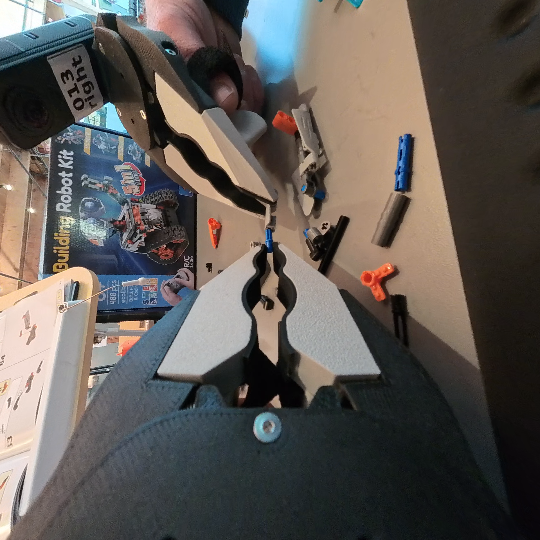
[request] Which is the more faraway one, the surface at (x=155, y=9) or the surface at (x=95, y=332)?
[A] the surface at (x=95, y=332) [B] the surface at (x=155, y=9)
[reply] [A]
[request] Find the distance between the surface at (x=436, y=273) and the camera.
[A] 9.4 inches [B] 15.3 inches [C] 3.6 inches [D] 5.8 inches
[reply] [C]
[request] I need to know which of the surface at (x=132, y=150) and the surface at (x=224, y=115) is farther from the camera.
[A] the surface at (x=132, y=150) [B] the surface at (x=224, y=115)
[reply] [A]
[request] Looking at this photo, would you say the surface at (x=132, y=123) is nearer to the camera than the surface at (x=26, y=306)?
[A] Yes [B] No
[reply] [A]
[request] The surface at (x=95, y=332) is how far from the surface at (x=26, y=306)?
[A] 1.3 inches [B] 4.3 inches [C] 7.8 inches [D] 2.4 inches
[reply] [B]
